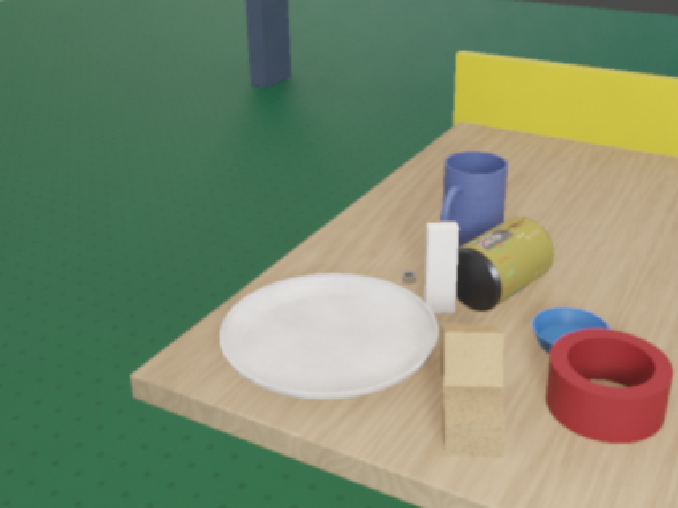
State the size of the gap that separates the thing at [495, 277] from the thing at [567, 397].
10.6 cm
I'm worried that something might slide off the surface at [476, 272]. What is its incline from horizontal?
90 deg
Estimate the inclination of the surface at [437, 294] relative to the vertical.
0 deg
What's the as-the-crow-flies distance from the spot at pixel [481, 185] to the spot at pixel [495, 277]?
14.2 cm
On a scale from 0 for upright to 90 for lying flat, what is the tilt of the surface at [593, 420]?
0 deg
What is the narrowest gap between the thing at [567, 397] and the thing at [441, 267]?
14.7 cm
